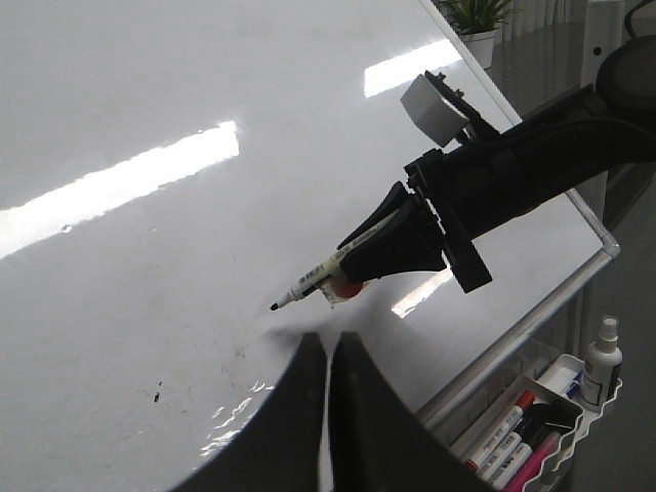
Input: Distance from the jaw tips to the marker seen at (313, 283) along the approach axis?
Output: 236 millimeters
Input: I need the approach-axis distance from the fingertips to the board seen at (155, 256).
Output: 260 millimeters
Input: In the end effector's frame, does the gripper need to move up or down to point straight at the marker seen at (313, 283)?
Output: down
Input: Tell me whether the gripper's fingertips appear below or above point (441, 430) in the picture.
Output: above
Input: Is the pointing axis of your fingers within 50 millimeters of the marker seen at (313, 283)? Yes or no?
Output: no
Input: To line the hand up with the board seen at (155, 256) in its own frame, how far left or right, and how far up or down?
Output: left by 129 millimeters / down by 87 millimeters
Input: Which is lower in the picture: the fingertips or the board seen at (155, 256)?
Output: the fingertips
